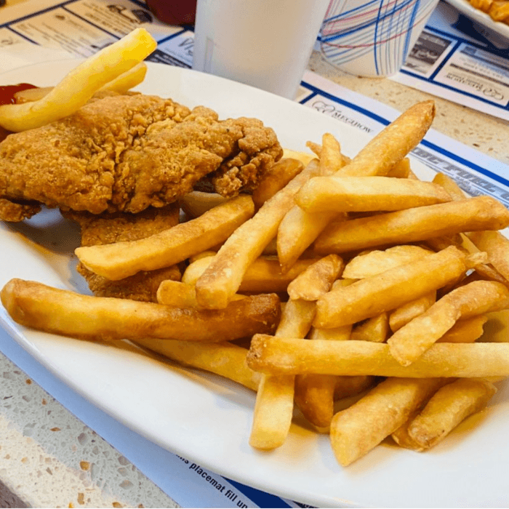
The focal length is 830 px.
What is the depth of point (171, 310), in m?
0.29
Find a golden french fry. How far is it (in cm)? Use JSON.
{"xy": [284, 385], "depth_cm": 27.4}
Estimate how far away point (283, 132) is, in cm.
40.0
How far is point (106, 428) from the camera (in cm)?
29.6
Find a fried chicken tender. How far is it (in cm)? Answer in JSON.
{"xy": [126, 233], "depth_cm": 32.1}
